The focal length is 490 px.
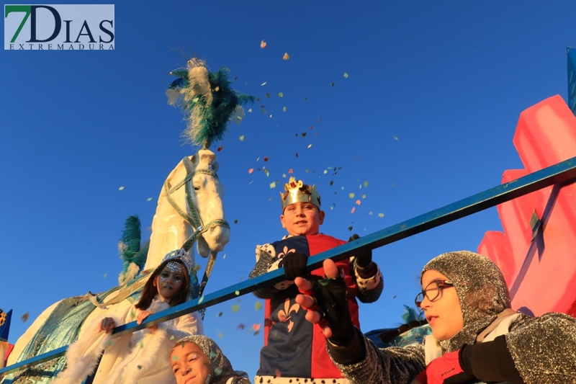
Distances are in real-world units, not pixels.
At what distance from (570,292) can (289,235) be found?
144 centimetres

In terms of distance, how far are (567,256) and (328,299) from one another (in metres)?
1.45

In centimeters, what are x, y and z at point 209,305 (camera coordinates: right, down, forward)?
(-38, 55, 238)

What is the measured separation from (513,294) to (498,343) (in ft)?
5.18

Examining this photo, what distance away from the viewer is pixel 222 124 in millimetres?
6484

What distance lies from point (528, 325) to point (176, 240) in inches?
160

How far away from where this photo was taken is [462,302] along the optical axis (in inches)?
78.0

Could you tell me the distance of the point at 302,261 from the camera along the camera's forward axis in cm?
191

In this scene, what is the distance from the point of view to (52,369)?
15.3ft

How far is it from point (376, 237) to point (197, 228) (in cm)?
364

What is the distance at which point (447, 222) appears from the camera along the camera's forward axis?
1749 millimetres

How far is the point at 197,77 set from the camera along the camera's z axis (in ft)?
21.2

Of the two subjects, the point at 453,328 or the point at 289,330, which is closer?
the point at 453,328

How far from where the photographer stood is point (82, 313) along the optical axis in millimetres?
4930

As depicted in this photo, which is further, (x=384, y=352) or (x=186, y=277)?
(x=186, y=277)

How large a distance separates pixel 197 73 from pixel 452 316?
5.26 meters

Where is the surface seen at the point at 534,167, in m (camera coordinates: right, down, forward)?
(1.41, -0.14, 2.79)

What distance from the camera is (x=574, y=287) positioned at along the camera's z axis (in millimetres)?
2293

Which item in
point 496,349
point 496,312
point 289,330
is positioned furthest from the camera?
point 289,330

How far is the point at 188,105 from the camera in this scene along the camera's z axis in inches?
259

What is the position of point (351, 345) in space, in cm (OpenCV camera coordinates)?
(23, 57, 181)

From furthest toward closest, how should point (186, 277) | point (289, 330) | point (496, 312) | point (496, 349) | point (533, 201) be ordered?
point (186, 277)
point (533, 201)
point (289, 330)
point (496, 312)
point (496, 349)

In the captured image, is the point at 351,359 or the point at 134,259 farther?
the point at 134,259
